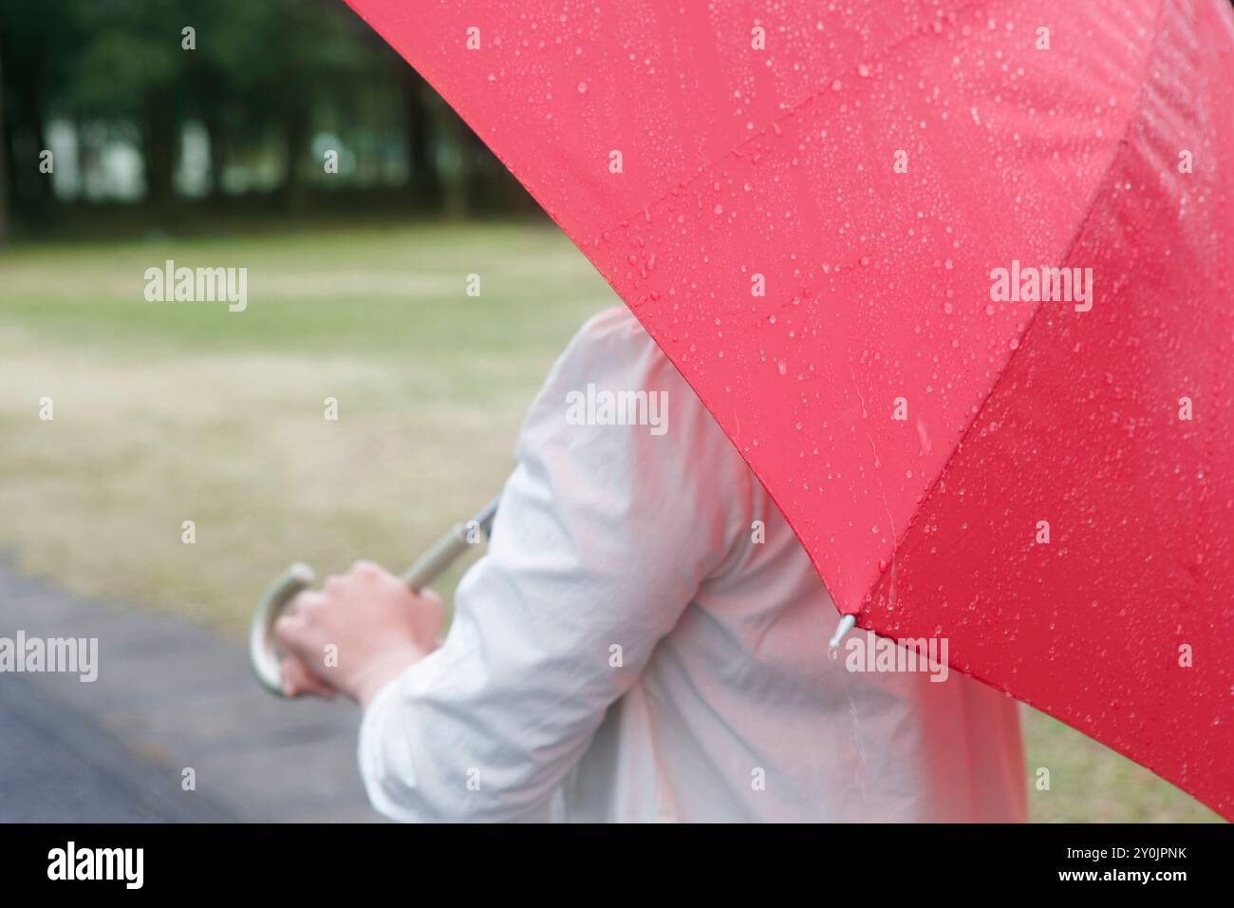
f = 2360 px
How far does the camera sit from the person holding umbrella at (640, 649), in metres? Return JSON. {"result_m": 1.78}
